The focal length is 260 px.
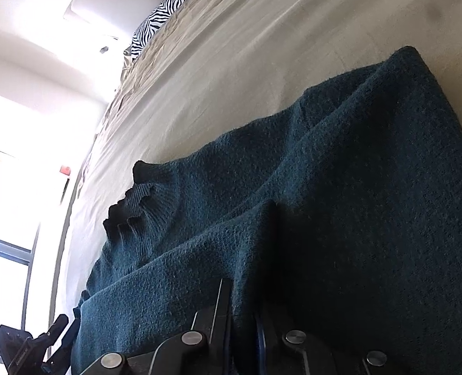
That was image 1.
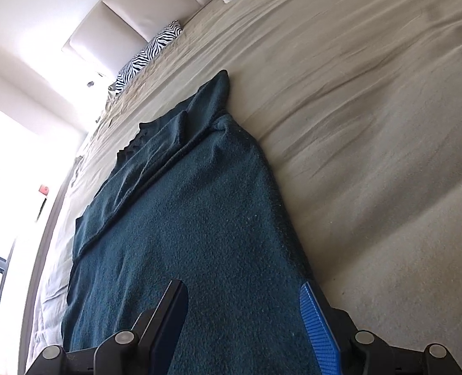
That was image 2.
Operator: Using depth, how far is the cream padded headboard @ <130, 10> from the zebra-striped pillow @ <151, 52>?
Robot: ~52.2 centimetres.
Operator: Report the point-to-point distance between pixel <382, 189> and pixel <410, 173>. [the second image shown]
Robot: ~2.6 centimetres.
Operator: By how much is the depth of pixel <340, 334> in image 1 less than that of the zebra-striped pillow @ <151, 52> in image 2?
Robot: 147.8 centimetres.
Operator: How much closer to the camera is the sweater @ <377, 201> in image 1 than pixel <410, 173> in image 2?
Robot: 6.0 centimetres.
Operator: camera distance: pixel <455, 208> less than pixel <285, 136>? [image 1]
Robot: Yes.
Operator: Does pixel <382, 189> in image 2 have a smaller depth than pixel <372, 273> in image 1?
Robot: No.
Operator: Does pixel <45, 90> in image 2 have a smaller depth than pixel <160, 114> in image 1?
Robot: No.
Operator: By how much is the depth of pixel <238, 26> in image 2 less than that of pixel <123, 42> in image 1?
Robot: 93.8 centimetres.
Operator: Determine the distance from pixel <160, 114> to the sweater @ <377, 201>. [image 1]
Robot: ~37.6 centimetres.
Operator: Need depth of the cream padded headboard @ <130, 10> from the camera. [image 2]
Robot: ~159.2 centimetres.
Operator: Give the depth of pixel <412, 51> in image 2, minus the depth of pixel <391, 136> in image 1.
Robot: 11.3 centimetres.
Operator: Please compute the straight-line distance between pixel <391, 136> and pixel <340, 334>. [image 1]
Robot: ~9.3 centimetres.
